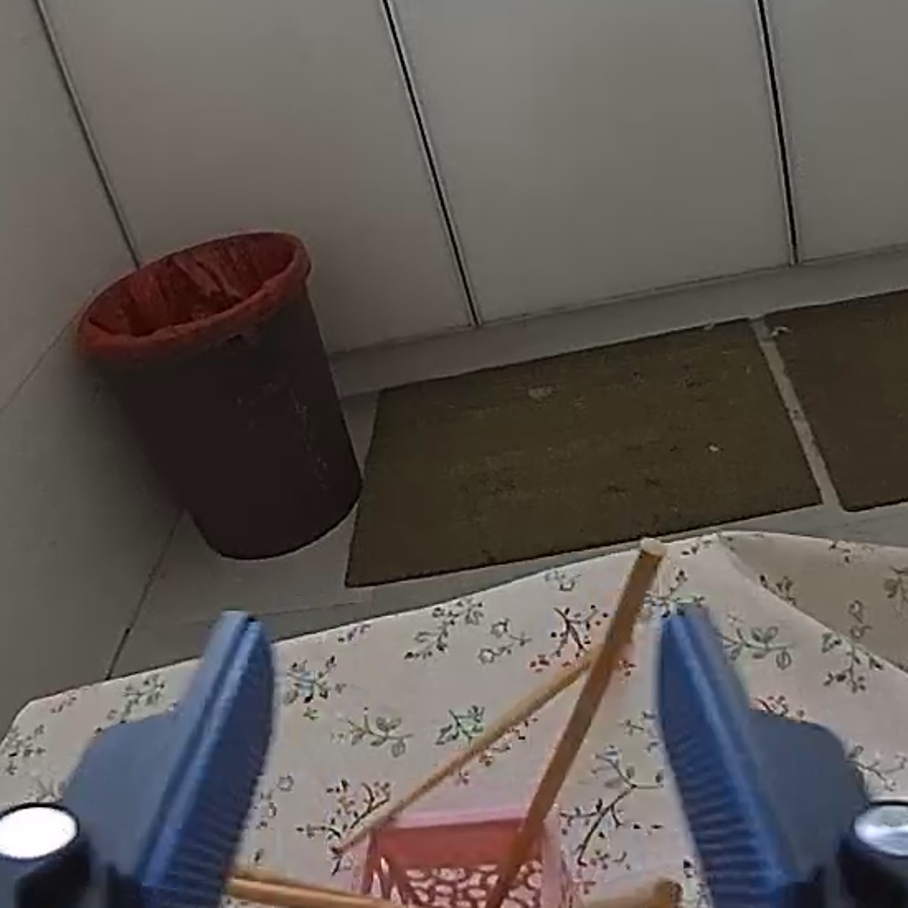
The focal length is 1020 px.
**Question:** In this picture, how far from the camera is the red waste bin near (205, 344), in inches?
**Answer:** Close to 37.9 in.

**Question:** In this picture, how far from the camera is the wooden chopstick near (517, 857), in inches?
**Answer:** Close to 13.5 in.

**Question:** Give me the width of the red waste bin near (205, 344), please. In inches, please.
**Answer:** 8.7 in, roughly.

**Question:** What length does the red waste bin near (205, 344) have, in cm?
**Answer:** 36.3 cm end to end.

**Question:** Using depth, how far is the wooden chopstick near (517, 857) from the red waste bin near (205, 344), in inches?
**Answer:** I'd say 27.9 in.

